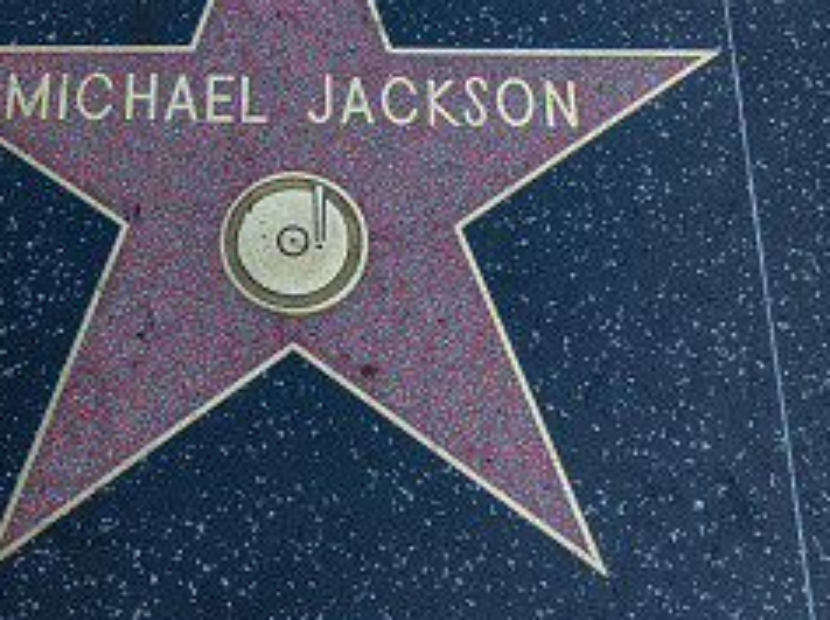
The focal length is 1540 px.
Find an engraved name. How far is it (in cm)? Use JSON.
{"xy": [327, 99], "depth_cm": 144.3}
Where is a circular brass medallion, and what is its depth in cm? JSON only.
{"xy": [295, 243], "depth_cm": 139.8}
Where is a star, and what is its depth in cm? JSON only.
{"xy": [285, 194], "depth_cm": 141.2}
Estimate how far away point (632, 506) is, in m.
1.330
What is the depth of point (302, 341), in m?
1.372
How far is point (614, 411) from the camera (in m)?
1.358
